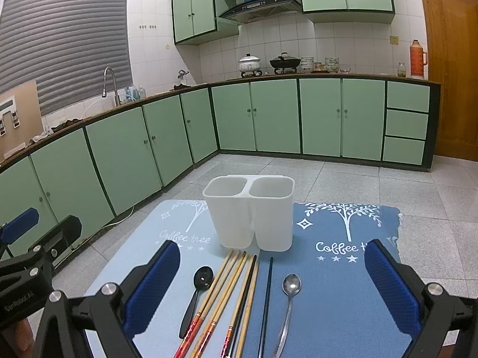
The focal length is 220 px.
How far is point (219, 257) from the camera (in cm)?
39.5
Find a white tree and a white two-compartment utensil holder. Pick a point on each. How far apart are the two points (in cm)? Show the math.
White tree: pixel (345, 211), depth: about 48.9 cm
White two-compartment utensil holder: pixel (246, 206), depth: about 36.2 cm
Gap in the image plane: about 21.1 cm
Depth gap = 48.9 - 36.2 = 12.7 cm
Distance = sqrt(gap in the image plane^2 + depth gap^2) = sqrt(21.1^2 + 12.7^2) = 24.6 cm
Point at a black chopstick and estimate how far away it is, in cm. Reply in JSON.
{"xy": [266, 301], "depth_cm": 30.2}
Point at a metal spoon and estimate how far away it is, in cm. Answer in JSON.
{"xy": [291, 285], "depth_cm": 32.6}
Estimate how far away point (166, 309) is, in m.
0.29
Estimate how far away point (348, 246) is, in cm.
39.2
